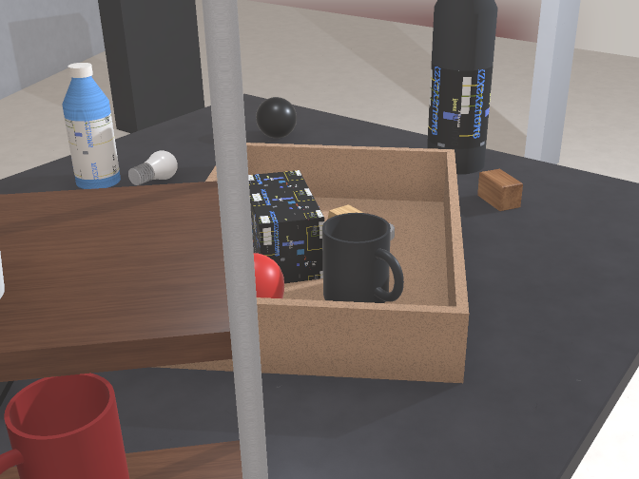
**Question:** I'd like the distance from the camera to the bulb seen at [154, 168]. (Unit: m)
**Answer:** 1.097 meters.

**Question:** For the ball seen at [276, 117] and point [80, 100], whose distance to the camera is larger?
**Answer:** The ball seen at [276, 117].

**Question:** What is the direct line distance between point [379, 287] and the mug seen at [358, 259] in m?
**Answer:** 0.044 meters.

